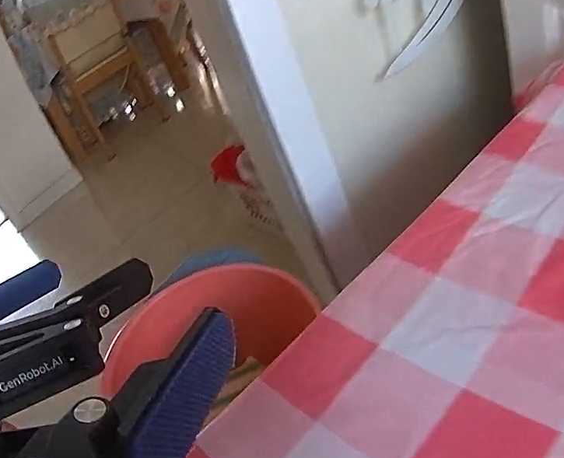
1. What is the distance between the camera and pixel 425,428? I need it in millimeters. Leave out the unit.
213
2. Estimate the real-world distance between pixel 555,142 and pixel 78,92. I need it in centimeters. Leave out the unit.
224.6
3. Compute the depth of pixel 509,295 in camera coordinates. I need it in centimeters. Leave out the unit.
24.4
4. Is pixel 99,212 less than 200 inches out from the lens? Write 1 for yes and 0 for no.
1
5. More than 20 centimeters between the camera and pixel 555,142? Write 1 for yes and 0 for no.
1
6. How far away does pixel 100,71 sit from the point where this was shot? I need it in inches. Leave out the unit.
83.9
